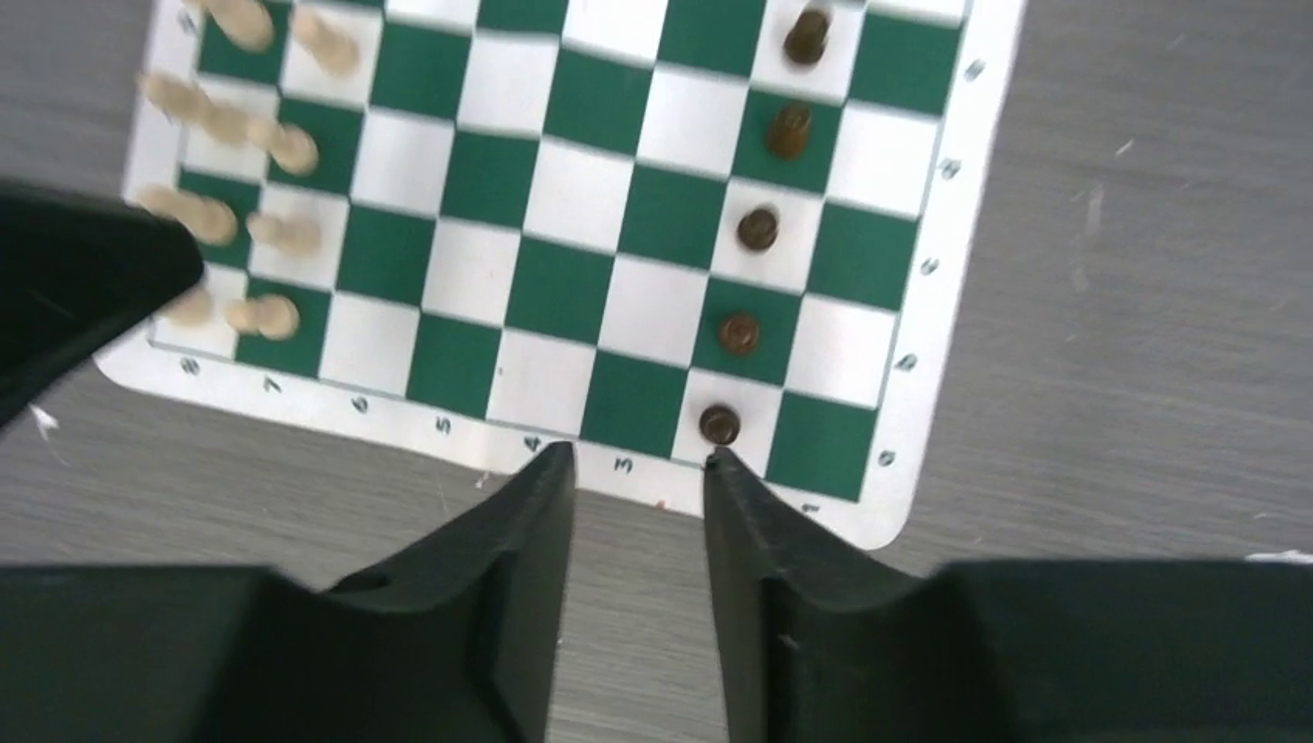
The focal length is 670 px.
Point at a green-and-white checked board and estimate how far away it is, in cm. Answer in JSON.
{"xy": [544, 171], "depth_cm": 26.0}
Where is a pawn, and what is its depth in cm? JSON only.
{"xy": [262, 316], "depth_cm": 25.5}
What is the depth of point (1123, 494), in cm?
25.2
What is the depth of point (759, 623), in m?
0.077
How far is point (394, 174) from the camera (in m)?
0.265
